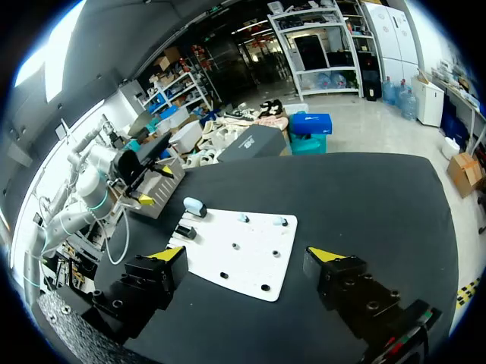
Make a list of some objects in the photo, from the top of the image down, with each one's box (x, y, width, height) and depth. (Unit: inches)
1. blue box: [291, 113, 41, 21]; 44.5 in
2. teal plastic bin: [291, 134, 36, 21]; 42.9 in
3. white shoe: [200, 149, 16, 17]; 38.7 in
4. white shoe: [182, 152, 21, 17]; 40.0 in
5. light blue plastic part: [184, 197, 20, 19]; 13.8 in
6. white board: [168, 209, 129, 93]; 10.7 in
7. black plastic part: [175, 224, 22, 16]; 12.6 in

